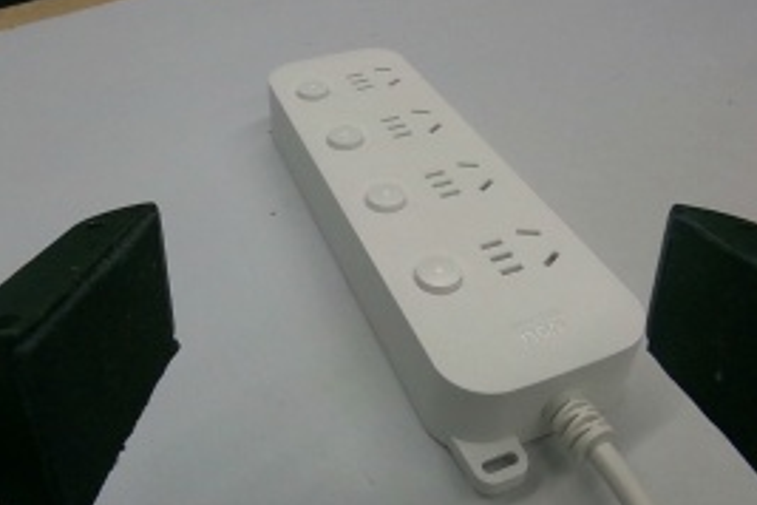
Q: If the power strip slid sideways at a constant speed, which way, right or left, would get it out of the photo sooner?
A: right
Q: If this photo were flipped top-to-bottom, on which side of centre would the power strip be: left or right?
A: right
